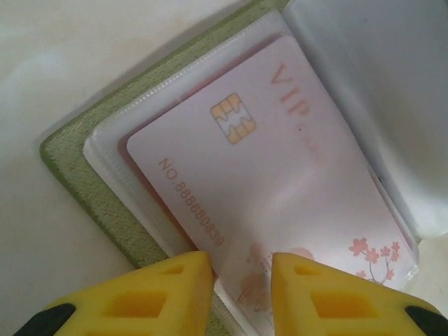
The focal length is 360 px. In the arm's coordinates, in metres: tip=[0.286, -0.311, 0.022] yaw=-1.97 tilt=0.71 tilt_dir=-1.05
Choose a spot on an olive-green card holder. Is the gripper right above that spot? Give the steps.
Olive-green card holder: pixel (74, 168)
Going straight down, the gripper lands at: (238, 269)
Gap right in the image ≈ -0.040 m
Gap up in the image ≈ 0.026 m
Image right, in the arm's axes = (cos(yaw), sin(yaw)) = (cos(-1.97), sin(-1.97)) = (-0.389, -0.921)
Image up, in the arm's axes = (-sin(yaw), cos(yaw)) = (0.921, -0.389)
Move = gap right × image right + gap up × image up = -0.040 × (-0.389, -0.921) + 0.026 × (0.921, -0.389) = (0.040, 0.027) m
Goal = tip + move = (0.286, -0.311) + (0.040, 0.027) = (0.326, -0.284) m
Distance to move = √(0.040² + 0.027²) = 0.048 m
Lined up (within 0.02 m)? 0.048 ≥ 0.02, so no
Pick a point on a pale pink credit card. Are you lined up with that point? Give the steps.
Pale pink credit card: pixel (260, 164)
Going straight down, the gripper lands at: (238, 269)
Gap right in the image ≈ 0.005 m
Gap up in the image ≈ 0.028 m
Image right, in the arm's axes = (cos(yaw), sin(yaw)) = (cos(-1.97), sin(-1.97)) = (-0.389, -0.921)
Image up, in the arm's axes = (-sin(yaw), cos(yaw)) = (0.921, -0.389)
Move = gap right × image right + gap up × image up = 0.005 × (-0.389, -0.921) + 0.028 × (0.921, -0.389) = (0.024, -0.015) m
Goal = tip + move = (0.286, -0.311) + (0.024, -0.015) = (0.310, -0.326) m
Distance to move = √(0.024² + (-0.015)²) = 0.028 m
Lined up (within 0.02 m)? 0.028 ≥ 0.02, so no
